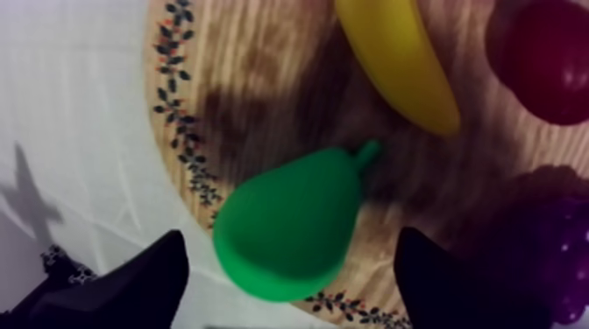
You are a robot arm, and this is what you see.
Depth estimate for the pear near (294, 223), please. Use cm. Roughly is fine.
14 cm

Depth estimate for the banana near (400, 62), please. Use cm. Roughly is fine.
12 cm

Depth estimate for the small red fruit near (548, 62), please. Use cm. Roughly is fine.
9 cm

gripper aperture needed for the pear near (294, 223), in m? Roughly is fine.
0.06 m

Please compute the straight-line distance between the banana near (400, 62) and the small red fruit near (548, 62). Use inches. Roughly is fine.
2 in

